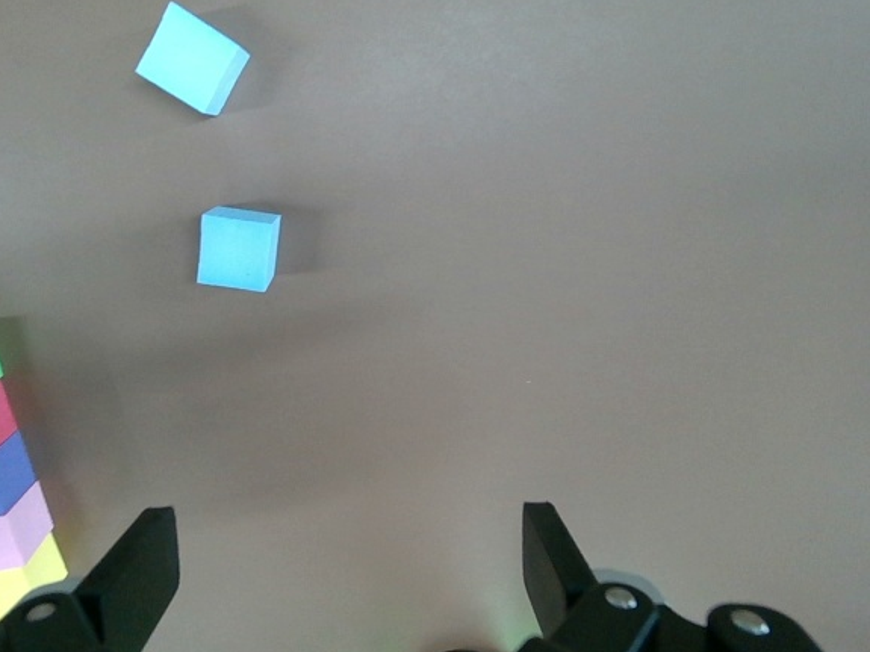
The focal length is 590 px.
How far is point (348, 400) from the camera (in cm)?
61.2
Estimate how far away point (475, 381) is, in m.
0.615
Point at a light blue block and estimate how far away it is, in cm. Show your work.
Pixel: (195, 64)
Opposite edges: (173, 94), (212, 28)
Size in the image = √((212 − 173)² + (94 − 28)²) = 77 px
Real size ≈ 6.0 cm
Depth = focal length × real size / size in the image = 590 × 6.0 / 77 = 46.0 cm
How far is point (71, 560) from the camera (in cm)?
64.5
